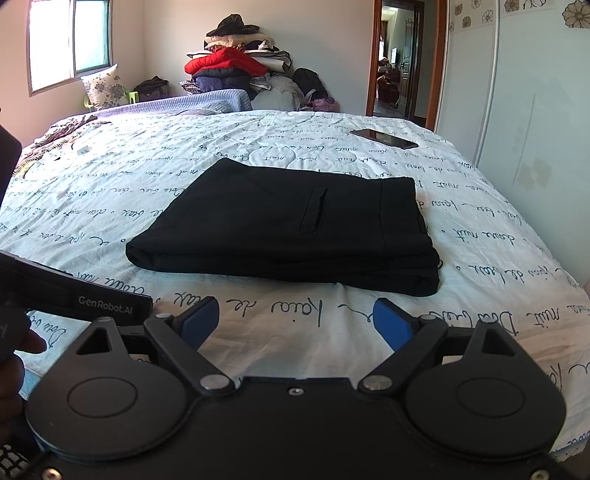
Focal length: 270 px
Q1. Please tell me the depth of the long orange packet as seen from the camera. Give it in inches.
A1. I don't see a long orange packet.

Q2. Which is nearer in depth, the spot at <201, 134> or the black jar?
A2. I can't see the black jar here.

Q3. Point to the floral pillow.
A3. <105, 87>

